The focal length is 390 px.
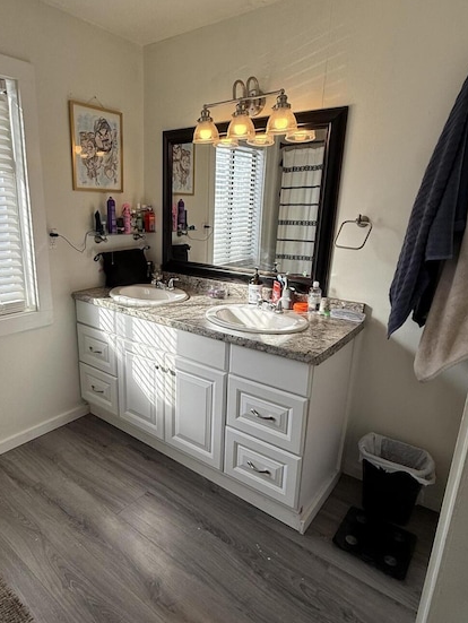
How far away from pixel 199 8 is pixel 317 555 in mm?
2659

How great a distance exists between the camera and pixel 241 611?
1398mm

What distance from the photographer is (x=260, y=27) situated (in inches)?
79.1

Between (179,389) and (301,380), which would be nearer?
(301,380)

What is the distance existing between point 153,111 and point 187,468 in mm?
2202

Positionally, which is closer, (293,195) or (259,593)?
(259,593)

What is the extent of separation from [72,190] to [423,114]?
1.79m

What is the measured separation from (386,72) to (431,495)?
1.94m

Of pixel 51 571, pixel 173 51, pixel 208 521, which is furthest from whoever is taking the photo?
pixel 173 51

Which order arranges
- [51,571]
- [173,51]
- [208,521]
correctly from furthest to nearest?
[173,51] > [208,521] > [51,571]

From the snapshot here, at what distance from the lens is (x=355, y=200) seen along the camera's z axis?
76.4 inches

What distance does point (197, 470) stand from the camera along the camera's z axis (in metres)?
2.06

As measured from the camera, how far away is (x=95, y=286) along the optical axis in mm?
2442

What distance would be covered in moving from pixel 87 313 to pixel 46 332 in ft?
0.87

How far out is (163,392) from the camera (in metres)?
2.03

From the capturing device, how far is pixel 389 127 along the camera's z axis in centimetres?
181

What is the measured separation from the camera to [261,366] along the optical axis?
65.3 inches

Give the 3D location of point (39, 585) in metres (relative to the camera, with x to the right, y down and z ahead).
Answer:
(-0.74, 1.03, 1.38)

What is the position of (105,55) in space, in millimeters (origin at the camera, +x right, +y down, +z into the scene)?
(-774, -1520, 2209)

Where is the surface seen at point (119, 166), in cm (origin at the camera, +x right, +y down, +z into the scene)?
(-75, -93, 241)

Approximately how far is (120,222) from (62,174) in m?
0.47

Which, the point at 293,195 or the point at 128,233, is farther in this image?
the point at 128,233

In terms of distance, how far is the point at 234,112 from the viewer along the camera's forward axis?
6.90ft
